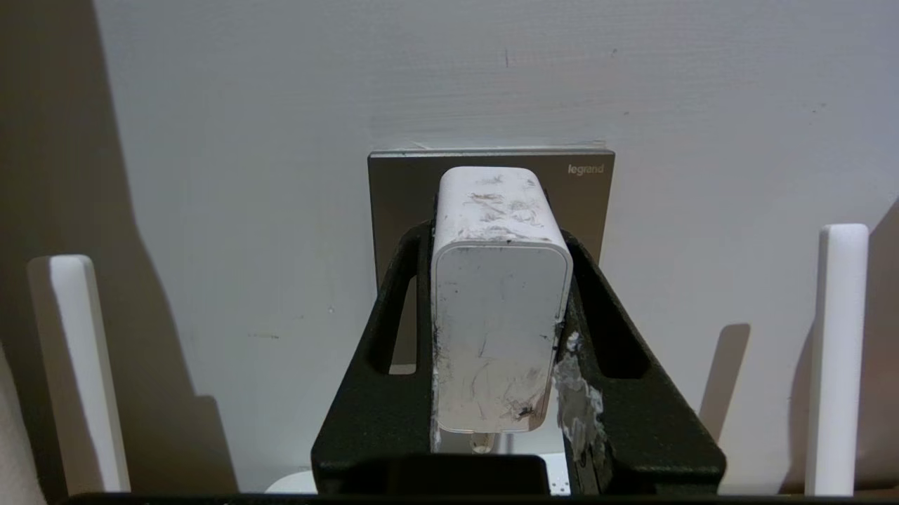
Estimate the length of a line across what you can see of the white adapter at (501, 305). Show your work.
Real span: about 3.0 cm
Endpoints: (432, 303), (566, 307)
Span in the image = sqrt((566 - 432)^2 + (307 - 303)^2) = 134 px
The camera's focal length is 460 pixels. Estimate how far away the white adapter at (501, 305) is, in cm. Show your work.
Depth = focal length * real span / span in the image = 460 * 3.0 / 134 = 10.3 cm
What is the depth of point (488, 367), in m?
0.109
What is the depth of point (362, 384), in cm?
8.1
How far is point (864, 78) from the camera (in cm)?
16.6
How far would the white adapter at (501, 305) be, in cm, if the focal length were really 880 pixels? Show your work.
Depth = focal length * real span / span in the image = 880 * 3.0 / 134 = 19.7 cm
